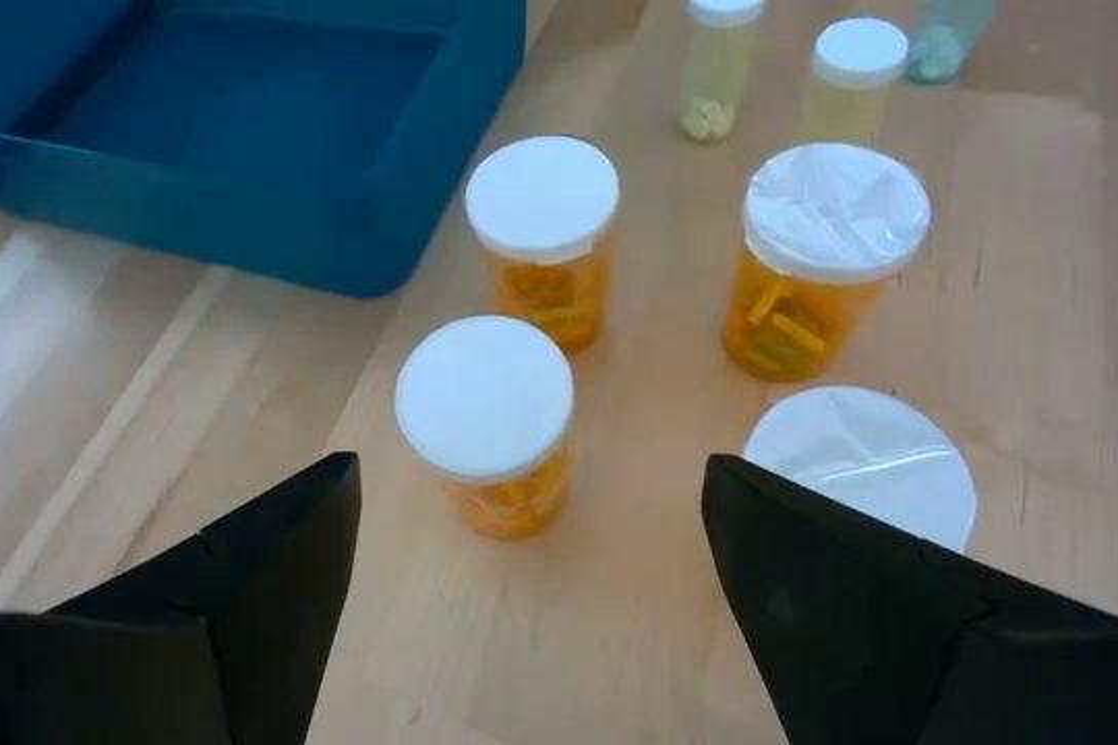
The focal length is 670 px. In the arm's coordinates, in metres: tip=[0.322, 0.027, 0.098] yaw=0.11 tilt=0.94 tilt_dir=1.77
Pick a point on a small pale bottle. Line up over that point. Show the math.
Small pale bottle: at (721, 42)
Going straight down, the gripper lands at: (548, 642)
Offset right in the image ≈ 0.079 m
Offset up in the image ≈ 0.195 m
Image right, in the arm's axes = (cos(yaw), sin(yaw)) = (cos(0.11), sin(0.11)) = (0.994, 0.110)
Image up, in the arm's axes = (-sin(yaw), cos(yaw)) = (-0.110, 0.994)
Move = offset right × image right + offset up × image up = 0.079 × (0.994, 0.110) + 0.195 × (-0.110, 0.994) = (0.057, 0.203) m
Target = tip + move = (0.322, 0.027) + (0.057, 0.203) = (0.379, 0.230) m
Distance to move = √(0.057² + 0.203²) = 0.211 m
Lined up already (within 0.02 m)? 0.211 ≥ 0.02, so no
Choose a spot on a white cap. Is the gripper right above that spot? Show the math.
White cap: at (841, 437)
Going straight down, the gripper lands at: (548, 642)
Offset right in the image ≈ 0.067 m
Offset up in the image ≈ 0.026 m
Image right, in the arm's axes = (cos(yaw), sin(yaw)) = (cos(0.11), sin(0.11)) = (0.994, 0.110)
Image up, in the arm's axes = (-sin(yaw), cos(yaw)) = (-0.110, 0.994)
Move = offset right × image right + offset up × image up = 0.067 × (0.994, 0.110) + 0.026 × (-0.110, 0.994) = (0.064, 0.033) m
Target = tip + move = (0.322, 0.027) + (0.064, 0.033) = (0.386, 0.060) m
Distance to move = √(0.064² + 0.033²) = 0.072 m
Lined up (within 0.02 m)? 0.072 ≥ 0.02, so no
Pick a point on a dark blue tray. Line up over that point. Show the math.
Dark blue tray: at (243, 133)
Going straight down, the gripper lands at: (548, 642)
Offset right in the image ≈ -0.138 m
Offset up in the image ≈ 0.250 m
Image right, in the arm's axes = (cos(yaw), sin(yaw)) = (cos(0.11), sin(0.11)) = (0.994, 0.110)
Image up, in the arm's axes = (-sin(yaw), cos(yaw)) = (-0.110, 0.994)
Move = offset right × image right + offset up × image up = -0.138 × (0.994, 0.110) + 0.250 × (-0.110, 0.994) = (-0.165, 0.233) m
Target = tip + move = (0.322, 0.027) + (-0.165, 0.233) = (0.157, 0.260) m
Distance to move = √((-0.165)² + 0.233²) = 0.286 m
Lined up already (within 0.02 m)? 0.286 ≥ 0.02, so no
